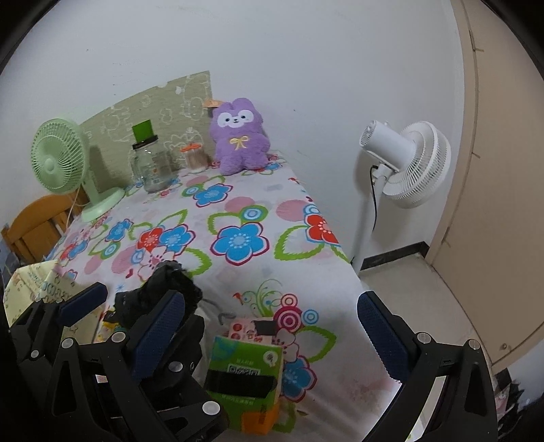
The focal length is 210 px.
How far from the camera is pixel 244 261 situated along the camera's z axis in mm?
258

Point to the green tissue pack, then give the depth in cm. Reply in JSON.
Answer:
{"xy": [245, 374], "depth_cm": 12.4}

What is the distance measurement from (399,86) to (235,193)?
71.0 centimetres

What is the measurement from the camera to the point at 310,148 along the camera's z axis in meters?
0.635

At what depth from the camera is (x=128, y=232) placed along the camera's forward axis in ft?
1.142

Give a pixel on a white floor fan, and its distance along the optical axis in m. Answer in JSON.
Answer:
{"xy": [405, 160], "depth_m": 0.481}

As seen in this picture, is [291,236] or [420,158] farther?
[420,158]

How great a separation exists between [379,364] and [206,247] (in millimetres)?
256

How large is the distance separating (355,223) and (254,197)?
0.624 metres

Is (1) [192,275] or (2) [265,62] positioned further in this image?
(2) [265,62]

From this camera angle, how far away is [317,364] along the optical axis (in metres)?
0.149

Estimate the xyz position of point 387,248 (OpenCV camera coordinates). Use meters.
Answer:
(0.654, 0.088, 1.037)

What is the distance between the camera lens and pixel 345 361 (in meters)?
0.147

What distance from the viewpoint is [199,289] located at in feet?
0.532

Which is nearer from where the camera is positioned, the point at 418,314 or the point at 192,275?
the point at 192,275

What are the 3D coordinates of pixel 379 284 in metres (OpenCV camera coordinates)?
(0.609, 0.285, 1.025)

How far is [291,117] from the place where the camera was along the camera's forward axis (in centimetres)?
56.6

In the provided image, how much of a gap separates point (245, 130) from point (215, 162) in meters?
0.170

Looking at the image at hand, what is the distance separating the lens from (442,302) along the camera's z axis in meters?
0.830
